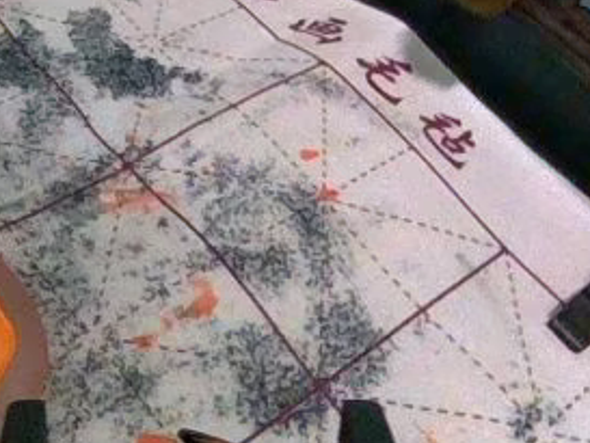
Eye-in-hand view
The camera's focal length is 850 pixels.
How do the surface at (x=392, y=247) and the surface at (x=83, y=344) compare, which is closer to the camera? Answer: the surface at (x=83, y=344)
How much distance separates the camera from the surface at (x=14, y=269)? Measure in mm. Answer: ~259 millimeters
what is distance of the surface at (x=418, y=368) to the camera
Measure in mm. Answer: ~280 millimeters
